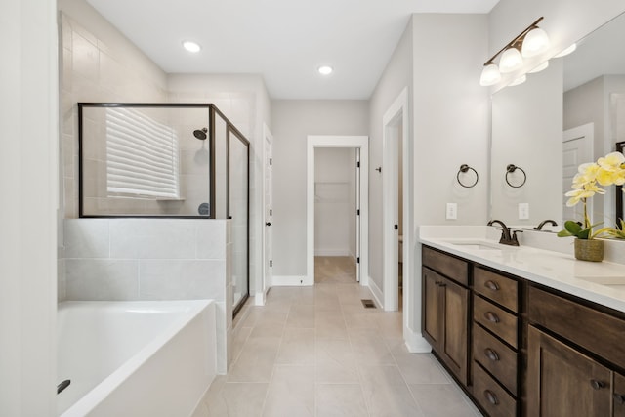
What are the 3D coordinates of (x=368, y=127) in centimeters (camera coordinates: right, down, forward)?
(78, -113, 384)

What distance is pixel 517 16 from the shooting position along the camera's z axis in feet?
6.13

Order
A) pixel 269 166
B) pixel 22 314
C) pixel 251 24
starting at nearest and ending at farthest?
1. pixel 22 314
2. pixel 251 24
3. pixel 269 166

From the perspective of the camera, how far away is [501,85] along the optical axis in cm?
201

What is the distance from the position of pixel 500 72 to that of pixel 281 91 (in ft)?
8.00

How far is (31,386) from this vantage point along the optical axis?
42cm

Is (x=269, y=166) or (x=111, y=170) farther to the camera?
(x=269, y=166)

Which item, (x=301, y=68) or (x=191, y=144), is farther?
(x=301, y=68)

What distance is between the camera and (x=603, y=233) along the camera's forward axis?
1331mm

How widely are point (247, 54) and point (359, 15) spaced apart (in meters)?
1.18

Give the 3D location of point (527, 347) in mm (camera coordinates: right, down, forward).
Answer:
(865, 557, 1111)

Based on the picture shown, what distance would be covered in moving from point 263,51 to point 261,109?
0.62m

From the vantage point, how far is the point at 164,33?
2447mm

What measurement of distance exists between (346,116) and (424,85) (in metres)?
1.81

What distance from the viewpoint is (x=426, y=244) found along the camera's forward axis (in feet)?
6.77

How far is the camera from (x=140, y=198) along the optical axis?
217cm

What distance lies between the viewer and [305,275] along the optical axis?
12.6 ft

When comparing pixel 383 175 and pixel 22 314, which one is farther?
pixel 383 175

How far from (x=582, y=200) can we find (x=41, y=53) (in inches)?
81.0

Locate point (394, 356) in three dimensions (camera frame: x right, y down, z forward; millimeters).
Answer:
(615, 1119, 2084)

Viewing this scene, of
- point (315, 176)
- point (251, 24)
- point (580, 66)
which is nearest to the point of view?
point (580, 66)

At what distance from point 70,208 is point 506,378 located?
266 cm

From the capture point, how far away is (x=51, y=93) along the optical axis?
0.49 metres
